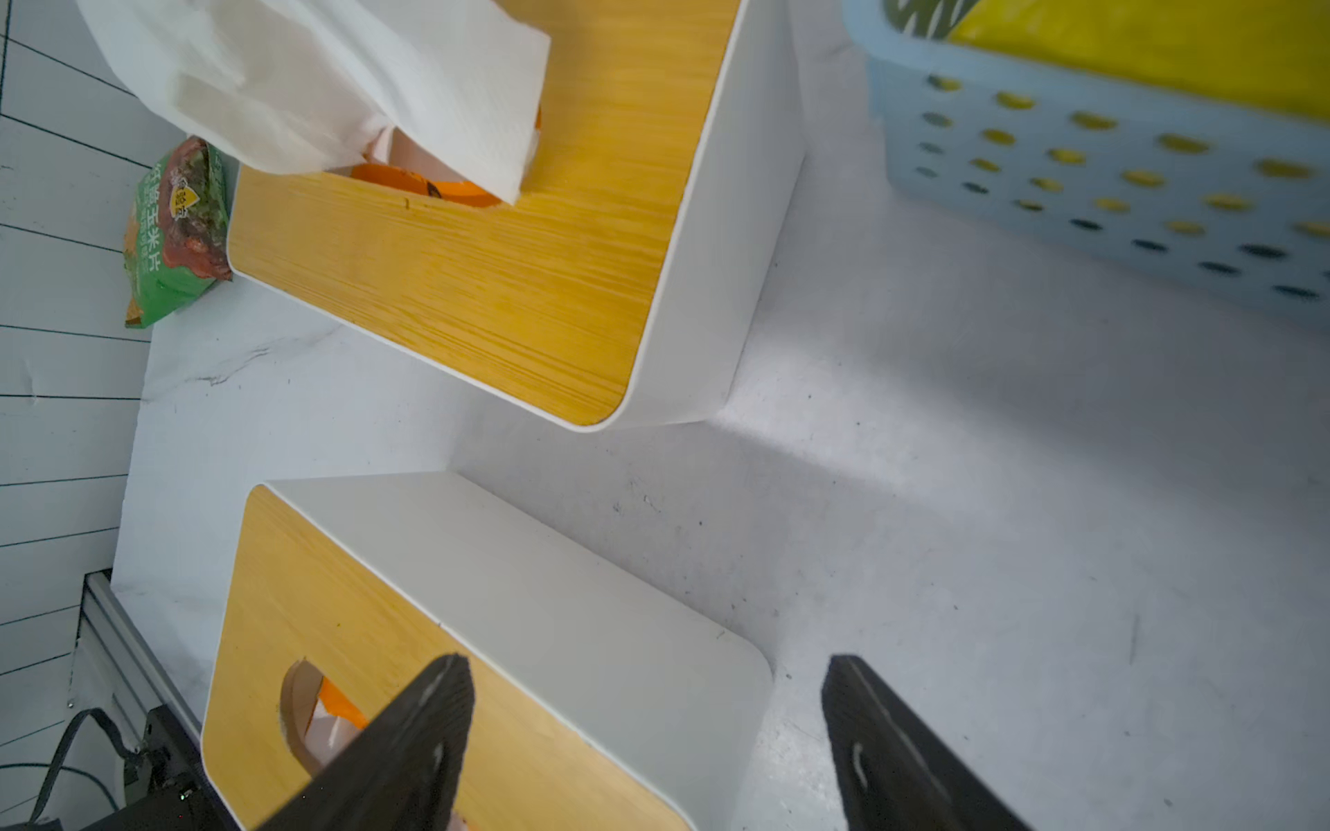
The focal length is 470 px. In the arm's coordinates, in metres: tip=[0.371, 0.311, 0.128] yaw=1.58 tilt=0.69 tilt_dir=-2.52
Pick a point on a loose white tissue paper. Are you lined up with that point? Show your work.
Loose white tissue paper: at (323, 79)
Where the gripper would land if it went straight down: (760, 571)
Gap right in the image ≈ -0.097 m
Gap up in the image ≈ 0.143 m
Image right, in the arm's axes = (cos(yaw), sin(yaw)) = (cos(1.58), sin(1.58)) = (-0.009, 1.000)
Image up, in the arm's axes = (-sin(yaw), cos(yaw)) = (-1.000, -0.009)
Move = gap right × image right + gap up × image up = -0.097 × (-0.009, 1.000) + 0.143 × (-1.000, -0.009) = (-0.142, -0.098) m
New position = tip + move = (0.371, 0.311) + (-0.142, -0.098) = (0.229, 0.213) m
Length of the move = √((-0.142)² + (-0.098)²) = 0.173 m
Lined up (within 0.02 m)? 0.173 ≥ 0.02, so no
